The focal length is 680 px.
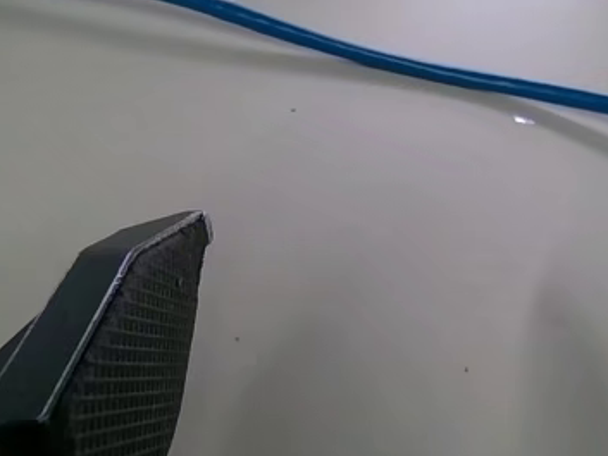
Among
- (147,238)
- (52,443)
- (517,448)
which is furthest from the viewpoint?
(517,448)

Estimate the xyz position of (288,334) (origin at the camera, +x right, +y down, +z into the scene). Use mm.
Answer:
(-3, 18, 119)

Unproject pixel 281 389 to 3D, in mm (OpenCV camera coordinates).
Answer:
(-4, 26, 112)

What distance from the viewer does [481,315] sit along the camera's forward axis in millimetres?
130

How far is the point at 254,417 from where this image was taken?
0.11m

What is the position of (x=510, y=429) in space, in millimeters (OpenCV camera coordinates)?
(35, 34, 115)

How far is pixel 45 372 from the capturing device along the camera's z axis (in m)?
0.06

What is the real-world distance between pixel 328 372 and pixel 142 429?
47mm

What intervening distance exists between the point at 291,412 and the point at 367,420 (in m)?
0.01

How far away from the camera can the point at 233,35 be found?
0.18 m

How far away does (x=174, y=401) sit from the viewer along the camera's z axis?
0.09m

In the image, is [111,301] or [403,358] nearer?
[111,301]

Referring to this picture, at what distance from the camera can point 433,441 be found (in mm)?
113

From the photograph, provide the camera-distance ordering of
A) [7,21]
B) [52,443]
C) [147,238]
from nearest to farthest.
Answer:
[52,443], [147,238], [7,21]

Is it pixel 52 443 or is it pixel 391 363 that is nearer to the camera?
pixel 52 443

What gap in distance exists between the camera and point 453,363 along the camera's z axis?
0.12 meters

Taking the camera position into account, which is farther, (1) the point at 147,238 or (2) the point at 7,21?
(2) the point at 7,21

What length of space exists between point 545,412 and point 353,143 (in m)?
0.07

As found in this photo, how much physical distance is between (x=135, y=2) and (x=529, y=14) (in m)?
0.13

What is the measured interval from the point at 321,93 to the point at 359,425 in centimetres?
8.8

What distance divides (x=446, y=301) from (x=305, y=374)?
3.3 centimetres

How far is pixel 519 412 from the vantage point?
0.386 feet

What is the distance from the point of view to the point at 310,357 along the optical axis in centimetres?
11.7
